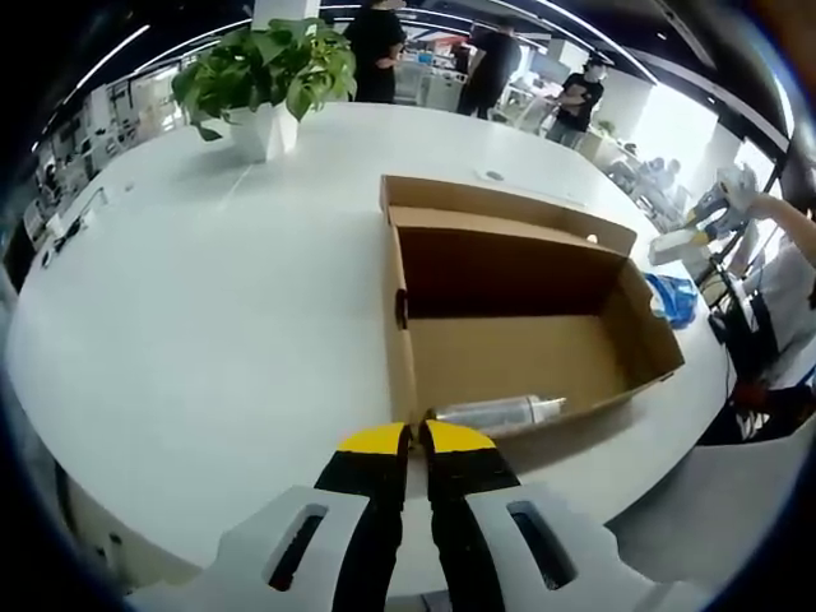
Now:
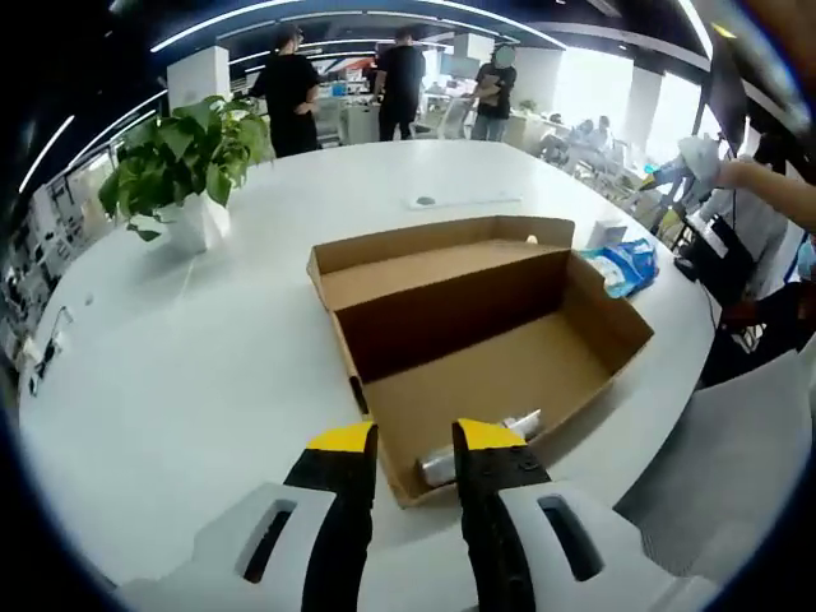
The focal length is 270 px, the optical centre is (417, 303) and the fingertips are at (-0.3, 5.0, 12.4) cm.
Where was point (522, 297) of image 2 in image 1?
[571, 286]
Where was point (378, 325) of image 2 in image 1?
[434, 260]
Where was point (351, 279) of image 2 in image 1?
[414, 215]
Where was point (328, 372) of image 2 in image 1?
[367, 300]
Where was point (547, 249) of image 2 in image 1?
[607, 249]
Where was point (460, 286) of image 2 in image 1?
[523, 249]
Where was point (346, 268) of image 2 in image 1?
[410, 206]
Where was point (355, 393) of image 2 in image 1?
[396, 307]
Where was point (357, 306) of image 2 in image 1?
[421, 229]
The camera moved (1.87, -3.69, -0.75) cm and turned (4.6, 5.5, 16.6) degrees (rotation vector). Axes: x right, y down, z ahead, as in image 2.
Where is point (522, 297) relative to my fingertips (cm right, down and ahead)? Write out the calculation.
In image 1: (571, 286)
Lens distortion: too large to triangulate
Depth by eye ≈ 30.5 cm
Right of the camera ≈ 12.5 cm
Down from the camera ≈ -0.7 cm
From the fingertips = (right, down, depth) - fingertips = (12.5, -0.7, 30.5) - (-0.3, 5.0, 12.4) = (12.8, -5.7, 18.1) cm
Is that point where the fingertips would close? no
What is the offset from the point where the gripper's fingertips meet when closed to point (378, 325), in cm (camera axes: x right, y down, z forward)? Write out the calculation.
In image 1: (434, 260)
Lens distortion: small
Corrected for the turn = (434, 260) rotated by (-4.6, -5.5, -16.6) degrees = (399, 282)
Disparity in y = 282 - 325 = -43 px
Pixels from centre = 282 - 303 = -21 px
Depth = (focal length × move down - pixels from centre × move ahead) / disparity = (270 × (-3.69) - (-21) × (-0.75)) / (-43) = (-996.3 - 15.75) / (-43) = -1012.05 / (-43) = 23.5 cm
Right of the camera = (x - centre x) × depth / focal length = (378 - 417) × 23.5 / 270 = -3.4 cm
Down from the camera = (y - centre y) × depth / focal length = (325 - 303) × 23.5 / 270 = 1.9 cm
From the fingertips = (right, down, depth) - fingertips = (-3.4, 1.9, 23.5) - (-0.3, 5.0, 12.4) = (-3.1, -3.1, 11.1) cm
Is that point where the fingertips would close? no
